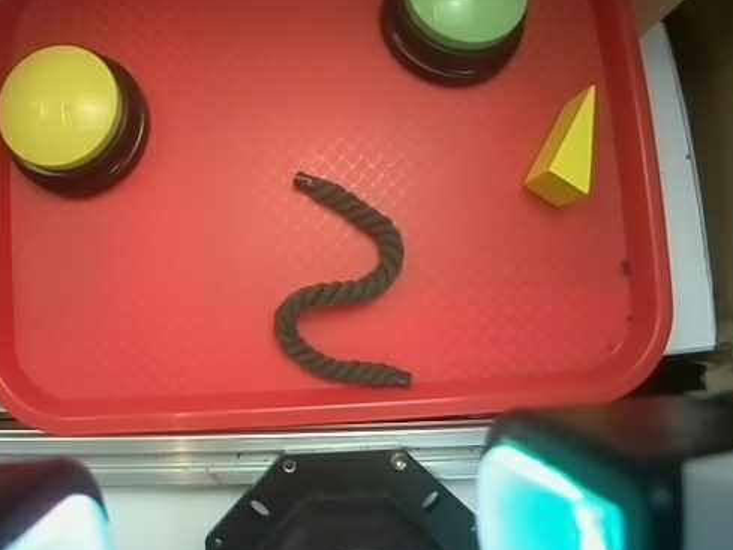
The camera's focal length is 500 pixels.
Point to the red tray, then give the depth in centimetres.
(320, 403), 28 cm
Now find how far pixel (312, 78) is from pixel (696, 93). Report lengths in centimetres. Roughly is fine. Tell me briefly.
roughly 26 cm
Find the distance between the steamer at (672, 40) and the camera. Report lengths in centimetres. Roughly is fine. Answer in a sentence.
I don't see any steamer in this image.
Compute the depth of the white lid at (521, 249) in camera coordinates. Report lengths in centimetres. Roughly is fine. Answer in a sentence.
I can't tell, because I don't see any white lid.
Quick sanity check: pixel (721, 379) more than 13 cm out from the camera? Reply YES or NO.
YES
